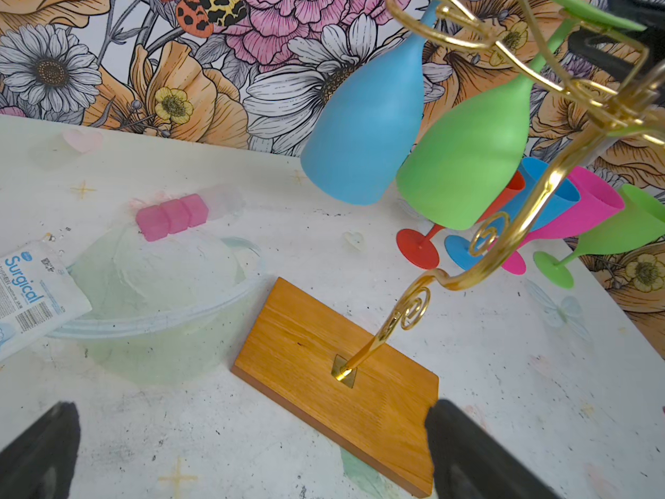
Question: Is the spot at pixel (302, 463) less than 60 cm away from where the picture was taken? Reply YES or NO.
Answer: YES

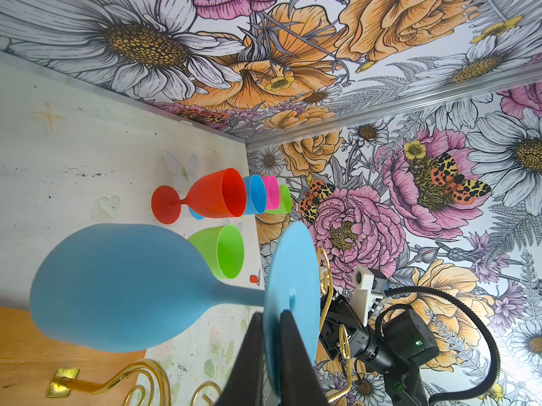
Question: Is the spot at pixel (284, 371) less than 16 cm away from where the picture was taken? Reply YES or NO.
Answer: YES

